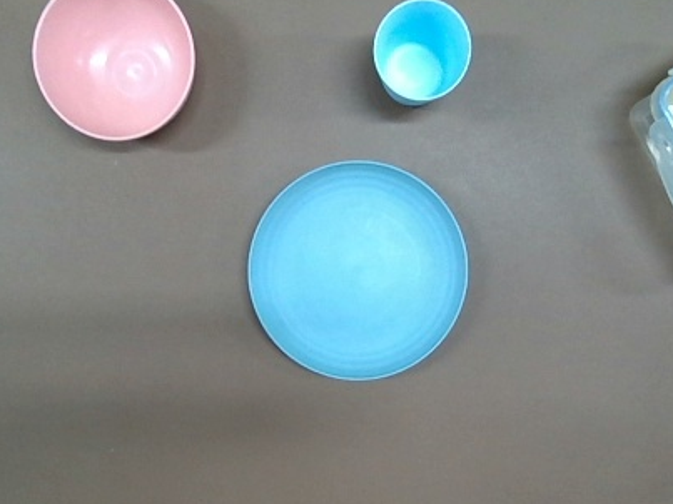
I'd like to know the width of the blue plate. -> 204mm
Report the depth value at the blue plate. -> 606mm
